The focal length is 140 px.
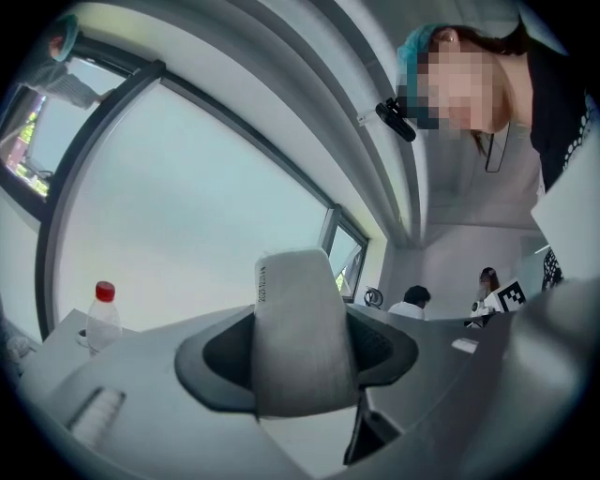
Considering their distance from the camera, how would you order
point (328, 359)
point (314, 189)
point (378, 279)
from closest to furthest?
point (328, 359) < point (314, 189) < point (378, 279)

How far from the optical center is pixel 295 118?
0.576 meters

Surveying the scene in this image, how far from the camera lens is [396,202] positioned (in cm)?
133.9

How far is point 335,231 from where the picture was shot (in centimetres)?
132.5

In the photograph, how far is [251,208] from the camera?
82.8cm

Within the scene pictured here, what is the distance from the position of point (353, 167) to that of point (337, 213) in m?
0.468

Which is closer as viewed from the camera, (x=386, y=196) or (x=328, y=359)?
(x=328, y=359)

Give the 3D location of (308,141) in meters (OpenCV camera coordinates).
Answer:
(0.042, -0.545, 0.702)

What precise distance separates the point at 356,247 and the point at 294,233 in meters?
1.217

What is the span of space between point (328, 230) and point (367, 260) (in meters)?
0.943

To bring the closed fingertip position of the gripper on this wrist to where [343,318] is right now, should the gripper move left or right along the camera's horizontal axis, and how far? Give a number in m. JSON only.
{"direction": "right", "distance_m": 0.021}

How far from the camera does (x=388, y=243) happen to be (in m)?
1.897

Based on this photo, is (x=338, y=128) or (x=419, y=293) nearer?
(x=338, y=128)

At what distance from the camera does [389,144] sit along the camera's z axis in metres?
0.726

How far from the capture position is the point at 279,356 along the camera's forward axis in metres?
0.069

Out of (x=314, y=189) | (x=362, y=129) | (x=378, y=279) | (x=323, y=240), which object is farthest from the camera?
(x=378, y=279)

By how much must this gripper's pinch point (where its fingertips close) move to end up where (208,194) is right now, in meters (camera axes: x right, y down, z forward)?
(-0.490, -0.282, 0.533)

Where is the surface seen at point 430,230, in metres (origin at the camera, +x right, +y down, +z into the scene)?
(2.503, -0.158, 2.178)

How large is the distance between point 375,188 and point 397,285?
6.645 ft

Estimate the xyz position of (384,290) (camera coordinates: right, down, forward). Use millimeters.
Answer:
(1400, 872, 2101)

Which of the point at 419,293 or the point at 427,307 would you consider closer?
the point at 419,293

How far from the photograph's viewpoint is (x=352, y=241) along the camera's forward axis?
6.405 feet

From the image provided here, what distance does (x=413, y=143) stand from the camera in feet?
2.133

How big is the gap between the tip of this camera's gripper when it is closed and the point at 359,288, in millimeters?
1941

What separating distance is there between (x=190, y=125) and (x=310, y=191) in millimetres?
945

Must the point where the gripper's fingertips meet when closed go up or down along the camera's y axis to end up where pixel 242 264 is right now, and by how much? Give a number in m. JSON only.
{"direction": "down", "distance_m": 0.107}

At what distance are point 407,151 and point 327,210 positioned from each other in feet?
2.824
